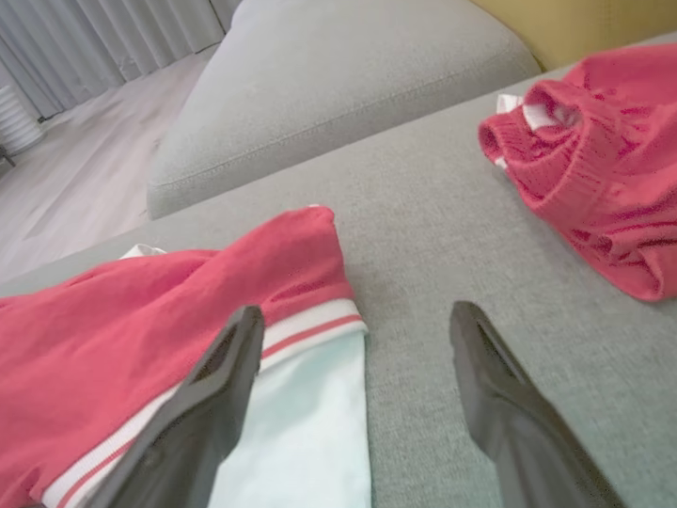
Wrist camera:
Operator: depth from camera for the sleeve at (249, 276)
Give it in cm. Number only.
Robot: 21
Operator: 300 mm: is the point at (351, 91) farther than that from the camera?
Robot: yes
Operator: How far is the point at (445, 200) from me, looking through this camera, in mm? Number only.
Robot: 274
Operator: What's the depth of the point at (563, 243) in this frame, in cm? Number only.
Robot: 22
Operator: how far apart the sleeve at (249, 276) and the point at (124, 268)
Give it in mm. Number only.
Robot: 86
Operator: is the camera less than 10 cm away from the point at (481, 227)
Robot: no
